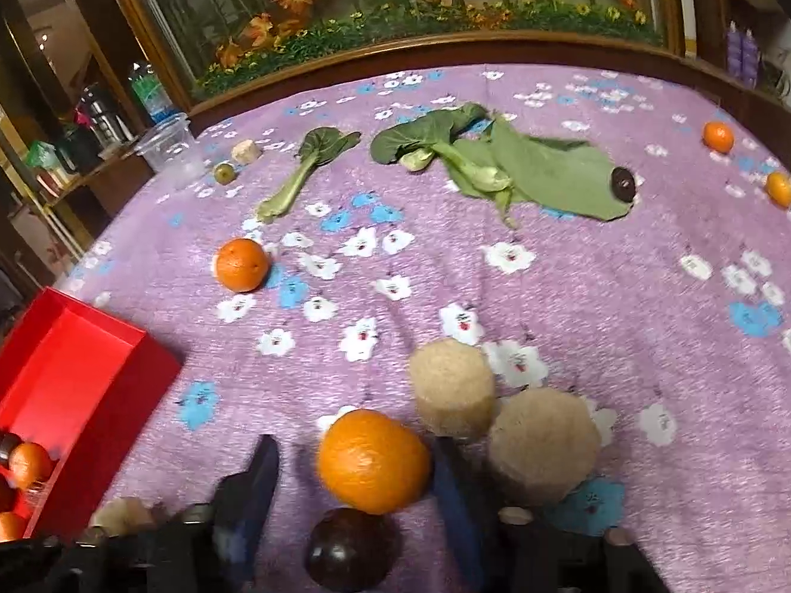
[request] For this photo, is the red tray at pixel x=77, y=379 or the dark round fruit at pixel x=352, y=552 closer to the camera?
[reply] The dark round fruit
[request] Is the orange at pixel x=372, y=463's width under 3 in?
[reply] Yes
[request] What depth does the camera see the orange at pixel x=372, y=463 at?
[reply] 3.9 in
